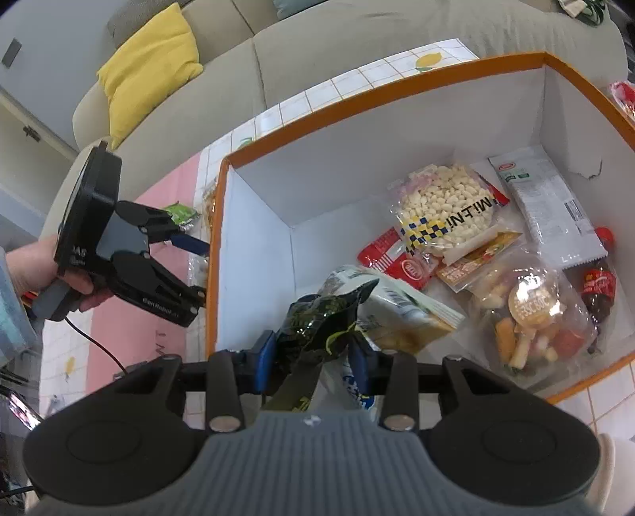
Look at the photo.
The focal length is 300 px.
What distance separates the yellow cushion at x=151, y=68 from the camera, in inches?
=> Around 28.6 in.
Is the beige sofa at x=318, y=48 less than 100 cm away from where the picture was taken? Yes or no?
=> yes
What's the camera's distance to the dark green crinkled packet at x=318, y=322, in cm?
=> 12.5 cm, roughly.
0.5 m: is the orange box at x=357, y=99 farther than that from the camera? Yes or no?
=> no
